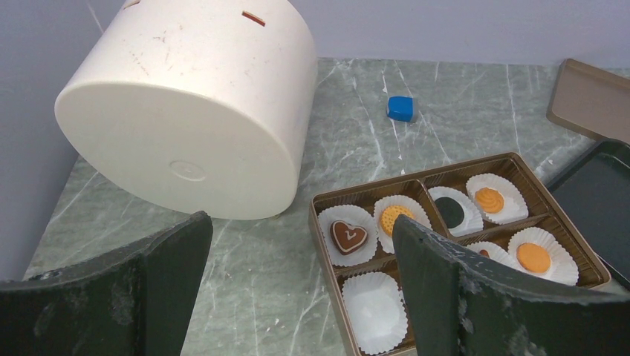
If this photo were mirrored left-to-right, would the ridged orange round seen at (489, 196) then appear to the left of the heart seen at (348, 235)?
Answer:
yes
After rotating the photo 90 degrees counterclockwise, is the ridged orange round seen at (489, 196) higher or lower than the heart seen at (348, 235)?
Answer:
higher
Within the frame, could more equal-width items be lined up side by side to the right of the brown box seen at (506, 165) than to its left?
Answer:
no
